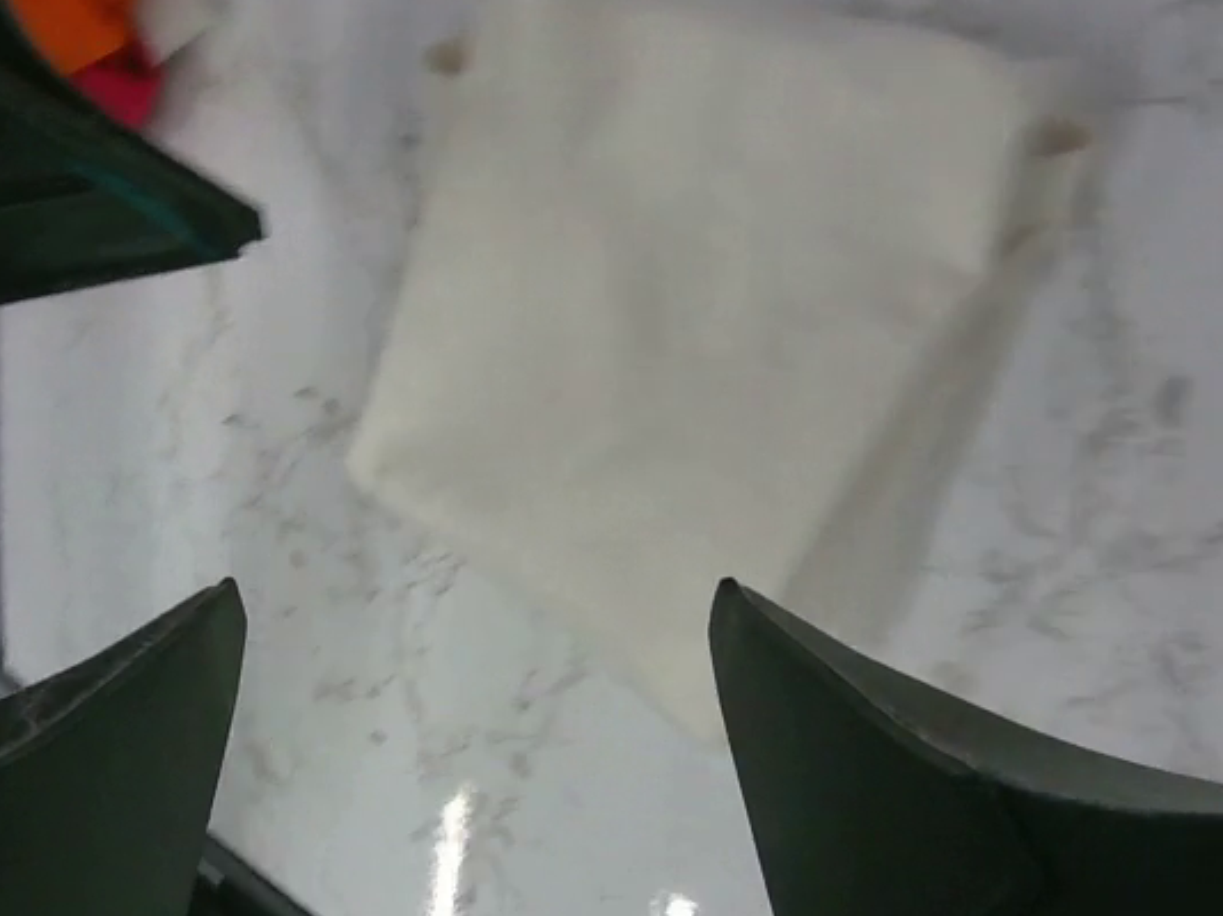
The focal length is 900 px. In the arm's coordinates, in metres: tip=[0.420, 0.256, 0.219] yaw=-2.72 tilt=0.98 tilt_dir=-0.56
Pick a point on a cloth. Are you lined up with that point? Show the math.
Cloth: pixel (731, 234)
Spot straight below the gripper: (847, 496)
Error right in the image ~ -0.034 m
Error up in the image ~ 0.086 m
Image right, in the arm's axes = (cos(yaw), sin(yaw)) = (cos(-2.72), sin(-2.72)) = (-0.912, -0.409)
Image up, in the arm's axes = (-sin(yaw), cos(yaw)) = (0.409, -0.912)
Move = error right * image right + error up * image up = -0.034 * (-0.912, -0.409) + 0.086 * (0.409, -0.912) = (0.066, -0.065) m
Target = tip + move = (0.420, 0.256) + (0.066, -0.065) = (0.486, 0.191) m
Distance to move = sqrt(0.066**2 + (-0.065)**2) = 0.093 m
Lined up (within 0.02 m)? 0.093 >= 0.02, so no
